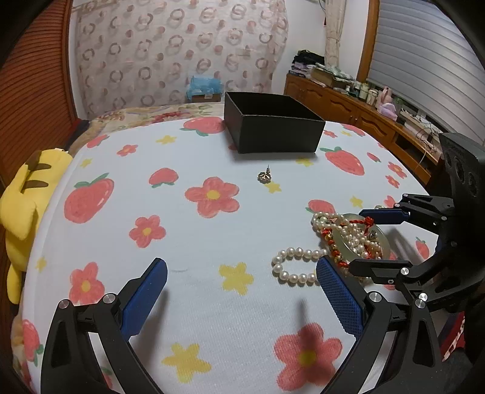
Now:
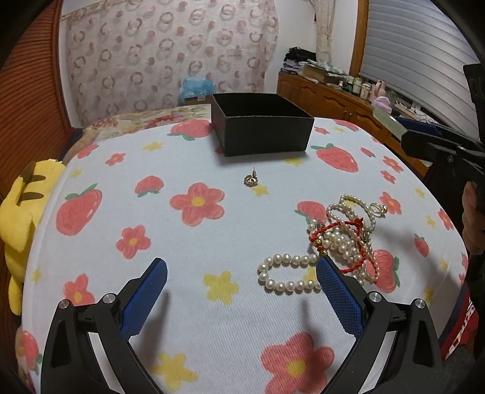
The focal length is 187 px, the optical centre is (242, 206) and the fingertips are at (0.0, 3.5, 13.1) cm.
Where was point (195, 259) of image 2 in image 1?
[211, 250]
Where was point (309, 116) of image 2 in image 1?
[320, 119]
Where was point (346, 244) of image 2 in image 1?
[354, 241]
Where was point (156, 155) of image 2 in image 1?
[169, 148]
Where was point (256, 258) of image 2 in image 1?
[270, 251]
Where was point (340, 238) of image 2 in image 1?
[349, 235]
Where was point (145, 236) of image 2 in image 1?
[160, 226]
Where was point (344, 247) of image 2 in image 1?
[352, 244]
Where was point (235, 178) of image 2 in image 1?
[248, 174]
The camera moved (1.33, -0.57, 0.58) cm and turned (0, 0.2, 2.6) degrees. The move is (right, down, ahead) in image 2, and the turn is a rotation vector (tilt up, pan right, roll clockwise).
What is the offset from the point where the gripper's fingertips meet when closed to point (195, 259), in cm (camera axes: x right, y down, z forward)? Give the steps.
Same point in image 1: (211, 250)
Lens distortion: too large to triangulate
Estimated depth ≈ 14.3 cm
Right of the camera ≈ -3.8 cm
Down from the camera ≈ 4.3 cm
From the fingertips = (right, down, depth) - fingertips = (-3.8, 4.3, 14.3) - (0.0, 3.5, 13.1) = (-3.8, 0.8, 1.2) cm
Between the fingers? maybe
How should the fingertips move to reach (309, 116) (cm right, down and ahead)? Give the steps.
Same point in image 1: (320, 119)
Lens distortion: too large to triangulate
Estimated depth ≈ 23.6 cm
Right of the camera ≈ 9.7 cm
Down from the camera ≈ -13.1 cm
From the fingertips = (right, down, depth) - fingertips = (9.7, -13.1, 23.6) - (0.0, 3.5, 13.1) = (9.7, -16.6, 10.5) cm
Between the fingers? no
